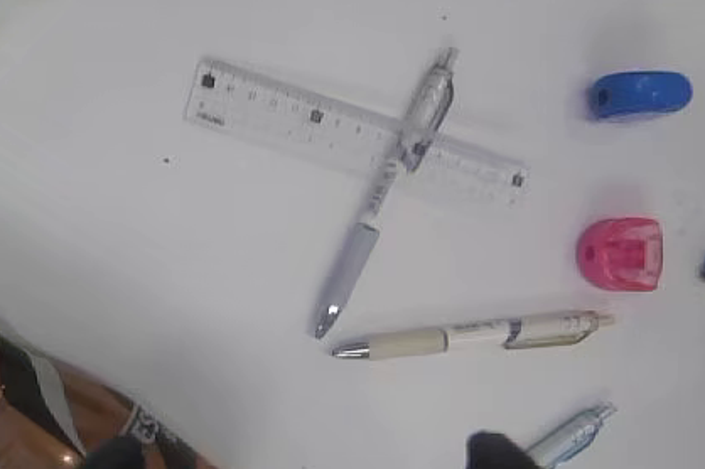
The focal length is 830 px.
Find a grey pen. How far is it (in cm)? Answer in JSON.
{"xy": [425, 117], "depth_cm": 38.4}
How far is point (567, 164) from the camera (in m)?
0.414
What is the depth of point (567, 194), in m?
0.414
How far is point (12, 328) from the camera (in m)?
0.340
